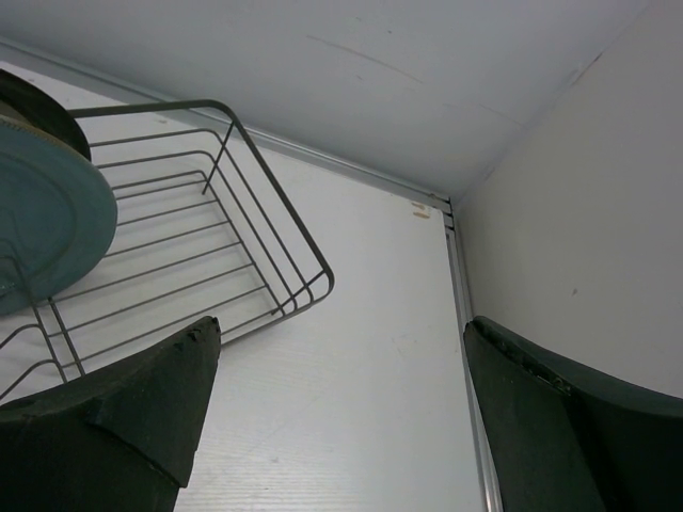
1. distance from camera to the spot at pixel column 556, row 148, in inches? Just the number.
22.8
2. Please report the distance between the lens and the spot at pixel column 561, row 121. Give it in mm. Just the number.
579
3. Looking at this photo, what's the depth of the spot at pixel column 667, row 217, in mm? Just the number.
424
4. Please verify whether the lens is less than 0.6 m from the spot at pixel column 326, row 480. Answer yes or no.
yes
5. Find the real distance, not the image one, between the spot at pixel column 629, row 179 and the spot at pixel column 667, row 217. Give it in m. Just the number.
0.066
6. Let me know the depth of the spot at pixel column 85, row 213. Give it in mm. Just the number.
305
